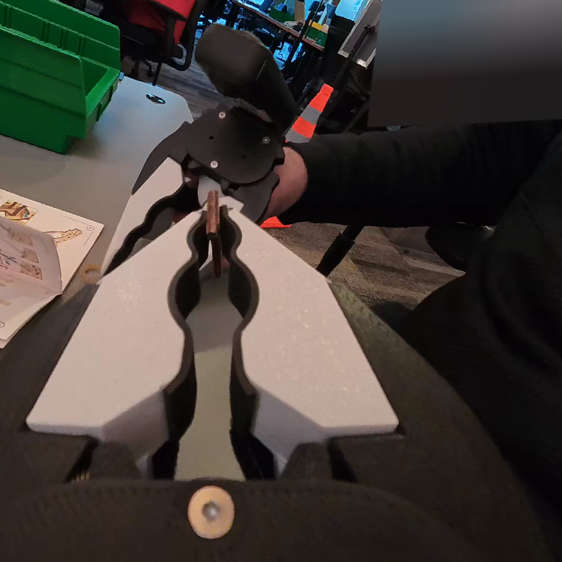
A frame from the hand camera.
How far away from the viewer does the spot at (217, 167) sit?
Seen from the camera, the spot at (217, 167) lies at a depth of 26.5 centimeters.

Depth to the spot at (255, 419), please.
Along the camera's viewing axis, the spot at (255, 419) is 7.3 centimeters out.

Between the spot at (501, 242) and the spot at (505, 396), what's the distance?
Between the spot at (501, 242) and the spot at (505, 396), the distance is 10.7 centimeters.

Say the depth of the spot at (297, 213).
The distance between the lens and the spot at (297, 213) is 36.6 centimeters.

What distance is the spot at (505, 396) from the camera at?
From the lens, the spot at (505, 396) is about 24.4 centimeters away.

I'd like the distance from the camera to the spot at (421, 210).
The camera sees the spot at (421, 210) at a depth of 41.0 centimeters.

